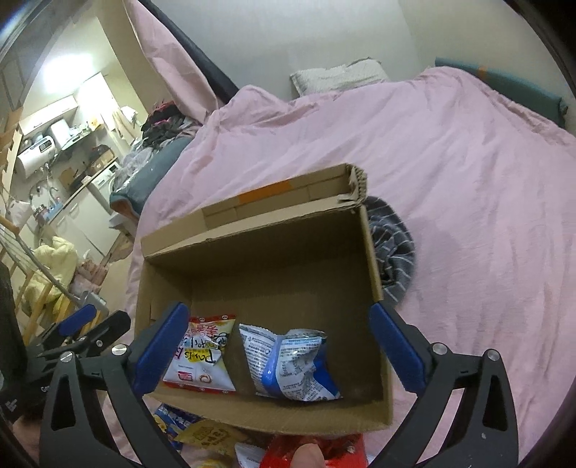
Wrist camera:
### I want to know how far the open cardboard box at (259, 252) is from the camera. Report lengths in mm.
252 mm.

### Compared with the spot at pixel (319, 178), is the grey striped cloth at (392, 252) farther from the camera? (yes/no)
No.

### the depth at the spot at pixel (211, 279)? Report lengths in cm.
32.9 cm.

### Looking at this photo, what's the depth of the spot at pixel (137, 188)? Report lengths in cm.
48.8 cm.

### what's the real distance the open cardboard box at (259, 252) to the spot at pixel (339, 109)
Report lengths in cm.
74.3 cm.

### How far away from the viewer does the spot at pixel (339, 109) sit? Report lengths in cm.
72.7 cm.

